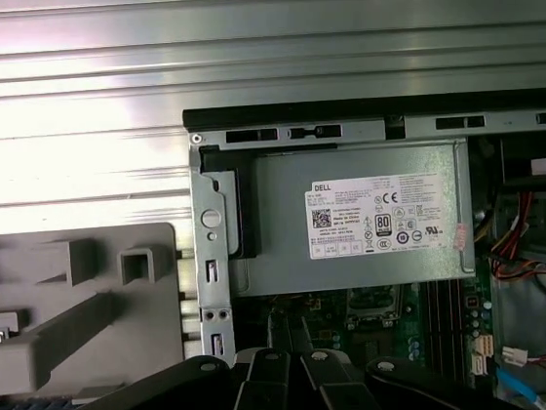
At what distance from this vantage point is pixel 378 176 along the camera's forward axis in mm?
215

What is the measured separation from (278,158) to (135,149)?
207 millimetres

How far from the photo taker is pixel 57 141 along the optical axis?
0.366 m

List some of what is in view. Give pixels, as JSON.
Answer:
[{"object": "grey fixture", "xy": [79, 288]}]

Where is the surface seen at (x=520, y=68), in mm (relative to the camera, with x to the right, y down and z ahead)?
(243, -133, 377)

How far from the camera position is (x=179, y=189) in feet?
1.213

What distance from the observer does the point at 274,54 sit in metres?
0.371

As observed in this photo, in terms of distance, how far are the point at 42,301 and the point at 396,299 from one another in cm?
32.9

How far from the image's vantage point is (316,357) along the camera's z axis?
0.383 ft

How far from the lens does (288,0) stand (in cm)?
37.0

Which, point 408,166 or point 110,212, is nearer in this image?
point 408,166

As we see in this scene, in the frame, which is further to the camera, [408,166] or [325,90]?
[325,90]

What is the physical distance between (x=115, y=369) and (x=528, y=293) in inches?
16.13

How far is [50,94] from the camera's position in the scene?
0.366m

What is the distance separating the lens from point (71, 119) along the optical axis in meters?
0.367

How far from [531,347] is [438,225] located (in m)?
0.268

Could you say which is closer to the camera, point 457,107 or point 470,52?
point 457,107

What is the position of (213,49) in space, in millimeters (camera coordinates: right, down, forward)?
(-57, -149, 369)
